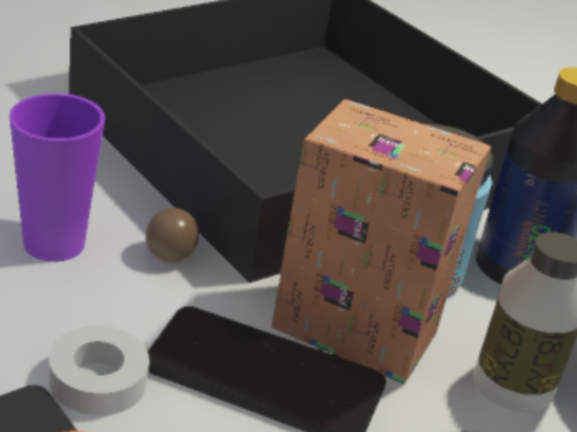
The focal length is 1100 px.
The phone @ (x=267, y=374) has a depth from the camera of 0.71 metres.
From the viewpoint of this photo, the cup @ (x=55, y=171) is 0.73 metres away.
The distance from the camera to the surface at (x=334, y=290) is 0.72 metres.
